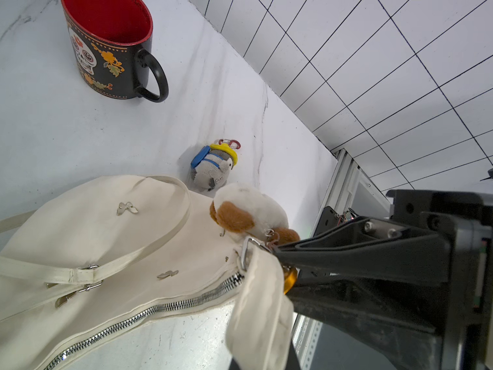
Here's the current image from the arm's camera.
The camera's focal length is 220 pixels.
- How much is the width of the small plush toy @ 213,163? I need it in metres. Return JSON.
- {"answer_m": 0.062}
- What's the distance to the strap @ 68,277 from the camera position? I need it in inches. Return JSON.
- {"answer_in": 9.8}
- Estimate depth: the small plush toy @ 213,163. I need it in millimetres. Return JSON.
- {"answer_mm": 365}
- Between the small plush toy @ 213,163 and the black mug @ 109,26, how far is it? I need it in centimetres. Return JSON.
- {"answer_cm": 23.4}
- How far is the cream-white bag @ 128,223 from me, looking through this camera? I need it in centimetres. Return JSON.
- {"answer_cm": 31.7}
